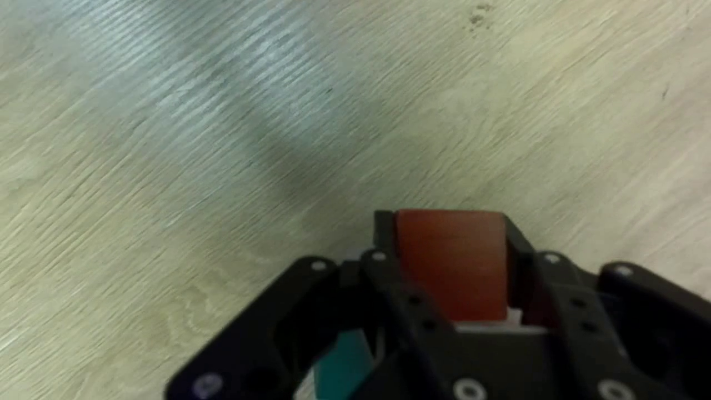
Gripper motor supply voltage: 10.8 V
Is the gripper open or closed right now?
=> closed on an object
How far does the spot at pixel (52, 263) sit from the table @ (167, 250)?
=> 0.07 m
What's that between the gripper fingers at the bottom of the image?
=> a reddish-orange block
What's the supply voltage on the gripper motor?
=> 10.8 V
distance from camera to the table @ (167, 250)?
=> 0.26 m
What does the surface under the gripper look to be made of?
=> It looks like light wood or a wood-grain laminate.
